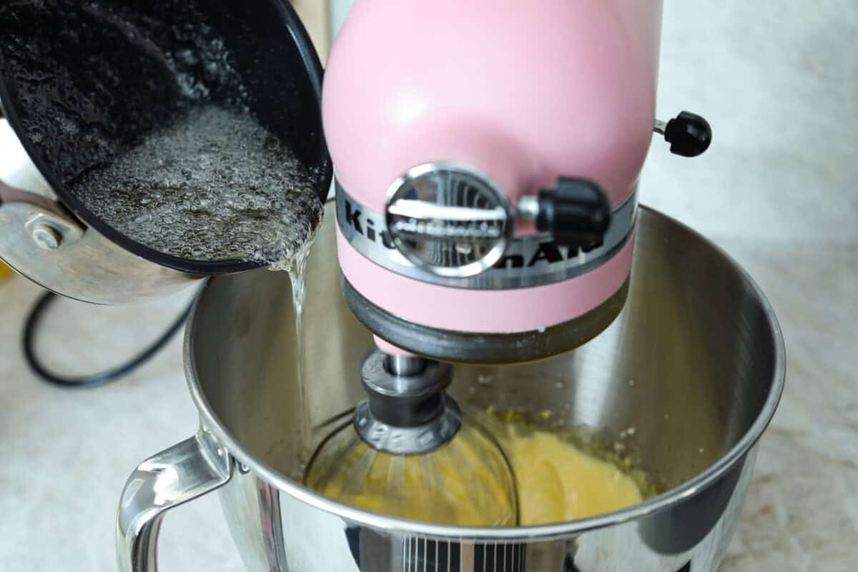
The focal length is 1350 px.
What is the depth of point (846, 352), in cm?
56.6
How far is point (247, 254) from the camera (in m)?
0.418
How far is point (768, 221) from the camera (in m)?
0.616
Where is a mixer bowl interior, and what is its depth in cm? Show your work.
Location: (602, 384)
Endpoints: (186, 358), (782, 358)
Apparent size = 782 - 186 = 596 px
Real size ≈ 21.5 cm
Distance from the camera = focal length * real size / apparent size = 1350 * 21.5 / 596 = 48.7 cm
